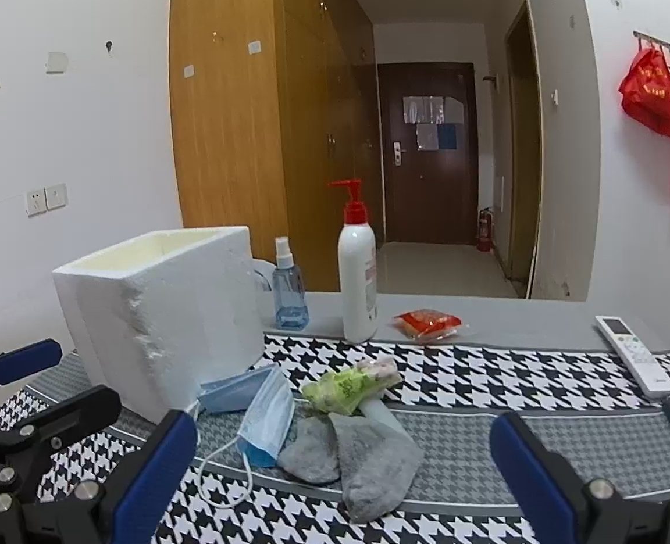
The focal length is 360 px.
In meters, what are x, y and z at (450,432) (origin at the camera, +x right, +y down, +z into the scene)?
(0.101, 0.138, 0.276)

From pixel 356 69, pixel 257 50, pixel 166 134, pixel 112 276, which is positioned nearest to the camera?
pixel 112 276

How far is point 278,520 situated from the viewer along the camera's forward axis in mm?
203

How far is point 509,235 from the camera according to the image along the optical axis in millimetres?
2694

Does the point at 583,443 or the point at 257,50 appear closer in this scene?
the point at 583,443

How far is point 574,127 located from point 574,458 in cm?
152.0

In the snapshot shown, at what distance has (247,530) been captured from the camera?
19.4 cm

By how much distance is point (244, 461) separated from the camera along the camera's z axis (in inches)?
9.55

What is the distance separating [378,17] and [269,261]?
3.145m

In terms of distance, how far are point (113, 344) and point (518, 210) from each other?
2.811 meters

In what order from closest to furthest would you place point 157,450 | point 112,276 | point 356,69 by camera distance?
point 157,450
point 112,276
point 356,69

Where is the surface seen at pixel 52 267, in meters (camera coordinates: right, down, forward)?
(-0.995, -0.050, 0.968)

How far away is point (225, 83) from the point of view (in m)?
1.400

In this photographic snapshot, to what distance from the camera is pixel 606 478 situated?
0.612ft

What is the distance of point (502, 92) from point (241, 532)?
3.352 meters

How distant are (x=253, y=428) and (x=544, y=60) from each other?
2103mm

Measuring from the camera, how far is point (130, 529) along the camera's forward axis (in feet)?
0.182

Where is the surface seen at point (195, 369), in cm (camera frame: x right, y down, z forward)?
(-13.6, 9.2, 31.8)

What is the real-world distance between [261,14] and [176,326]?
1.544 m

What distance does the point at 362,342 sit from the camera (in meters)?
0.443

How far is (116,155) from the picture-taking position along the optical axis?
1.228 metres

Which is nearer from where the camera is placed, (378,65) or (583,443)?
(583,443)

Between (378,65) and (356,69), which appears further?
(378,65)
